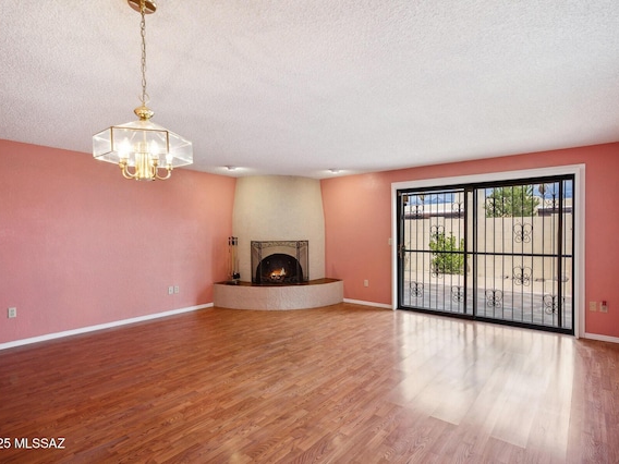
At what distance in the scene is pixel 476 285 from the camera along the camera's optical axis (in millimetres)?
5114

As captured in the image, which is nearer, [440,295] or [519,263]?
[519,263]

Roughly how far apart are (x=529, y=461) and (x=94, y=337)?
4.83 meters

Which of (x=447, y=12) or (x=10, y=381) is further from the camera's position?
(x=10, y=381)

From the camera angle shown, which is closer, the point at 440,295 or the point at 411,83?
the point at 411,83

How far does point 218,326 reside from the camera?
4986 millimetres

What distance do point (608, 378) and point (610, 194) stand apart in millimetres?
2196

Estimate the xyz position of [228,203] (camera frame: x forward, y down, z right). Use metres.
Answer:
(6.67, -0.56, -1.57)

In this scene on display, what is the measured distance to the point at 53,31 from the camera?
187 cm

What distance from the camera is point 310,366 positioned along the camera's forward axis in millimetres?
3431

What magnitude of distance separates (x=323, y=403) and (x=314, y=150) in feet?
9.99

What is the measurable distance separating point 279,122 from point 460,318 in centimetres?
401

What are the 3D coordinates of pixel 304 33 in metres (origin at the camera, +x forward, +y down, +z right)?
(1.85, -1.08, -0.03)

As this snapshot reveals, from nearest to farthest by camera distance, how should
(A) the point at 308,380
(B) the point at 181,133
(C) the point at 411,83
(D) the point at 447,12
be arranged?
(D) the point at 447,12, (C) the point at 411,83, (A) the point at 308,380, (B) the point at 181,133

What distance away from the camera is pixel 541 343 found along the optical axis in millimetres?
4009

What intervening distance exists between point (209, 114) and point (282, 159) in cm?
198

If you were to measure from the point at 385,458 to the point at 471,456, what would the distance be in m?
0.52

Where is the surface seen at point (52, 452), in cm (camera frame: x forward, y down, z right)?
(215, 136, -158)

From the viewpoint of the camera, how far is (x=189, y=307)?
236 inches

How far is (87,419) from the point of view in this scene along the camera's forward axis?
2525mm

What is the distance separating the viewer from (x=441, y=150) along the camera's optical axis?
447cm

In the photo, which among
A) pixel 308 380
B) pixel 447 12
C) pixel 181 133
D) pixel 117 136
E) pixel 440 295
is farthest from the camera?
pixel 440 295

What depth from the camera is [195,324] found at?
5.12 m
